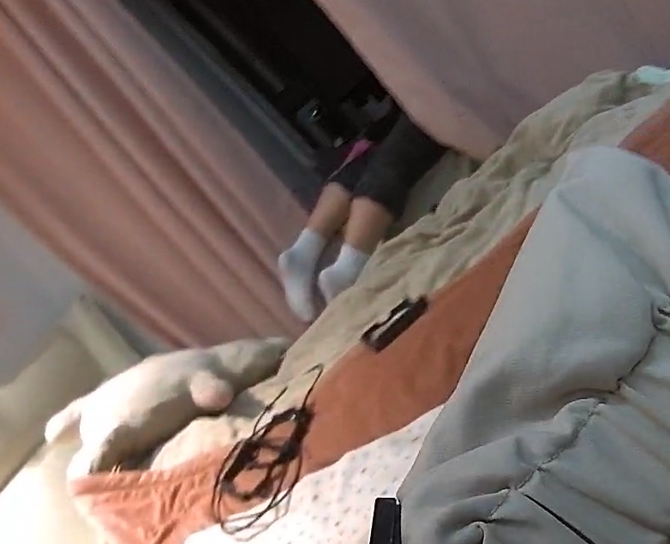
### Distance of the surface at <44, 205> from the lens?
approx. 161.7 centimetres

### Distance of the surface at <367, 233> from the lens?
approx. 131.9 centimetres

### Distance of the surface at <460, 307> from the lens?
approx. 65.0 centimetres

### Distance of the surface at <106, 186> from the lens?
approx. 155.6 centimetres

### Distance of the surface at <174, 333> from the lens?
approx. 165.2 centimetres

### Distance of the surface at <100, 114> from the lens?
approx. 144.5 centimetres

